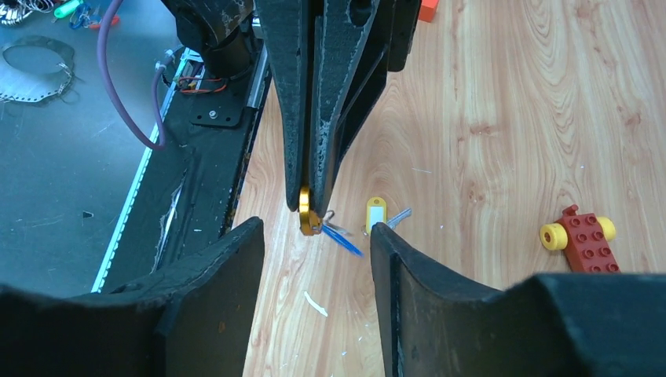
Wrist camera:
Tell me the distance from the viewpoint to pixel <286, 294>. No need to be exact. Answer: 358 mm
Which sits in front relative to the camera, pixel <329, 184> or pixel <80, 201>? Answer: pixel <329, 184>
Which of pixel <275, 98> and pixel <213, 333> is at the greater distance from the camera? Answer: pixel <275, 98>
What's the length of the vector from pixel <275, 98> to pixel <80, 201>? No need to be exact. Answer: 277 mm
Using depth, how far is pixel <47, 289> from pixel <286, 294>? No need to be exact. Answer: 272 mm
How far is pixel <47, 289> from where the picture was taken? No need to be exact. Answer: 375 mm
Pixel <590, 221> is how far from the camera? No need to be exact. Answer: 334 mm
